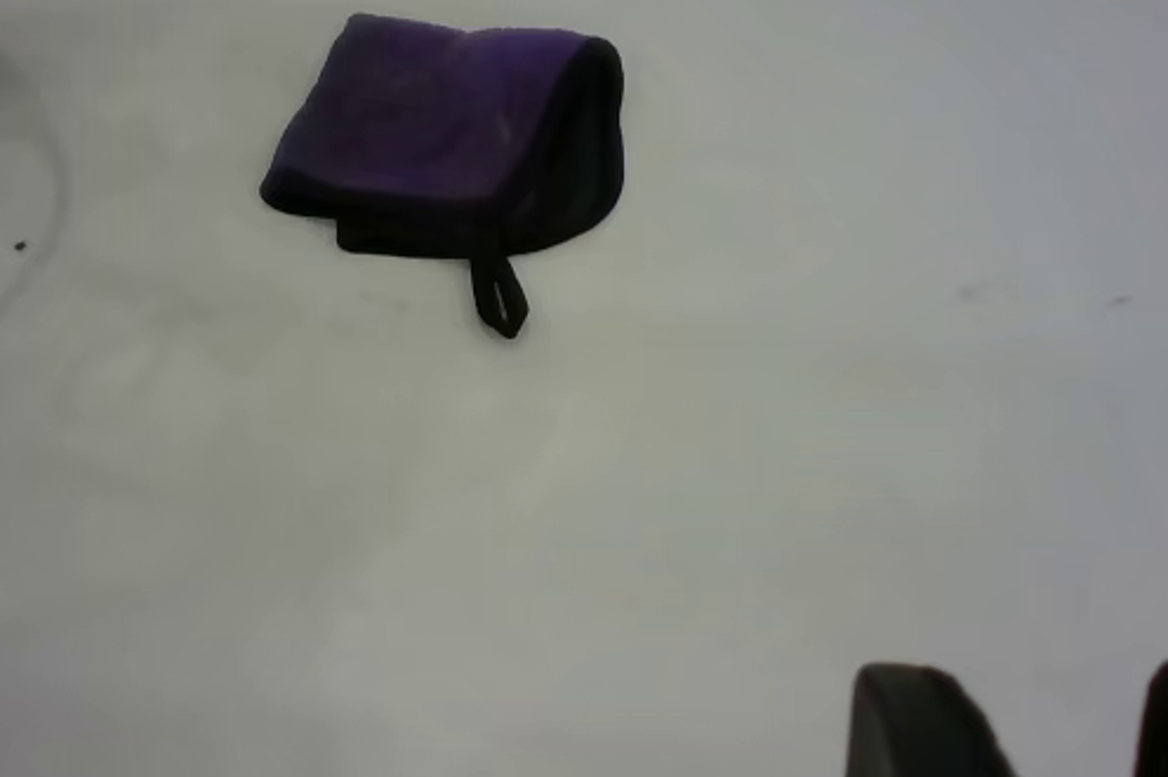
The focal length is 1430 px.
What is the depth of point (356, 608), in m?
0.490
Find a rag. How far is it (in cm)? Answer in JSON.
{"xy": [446, 140], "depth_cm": 58.0}
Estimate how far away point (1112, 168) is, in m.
0.580
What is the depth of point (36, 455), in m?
0.520
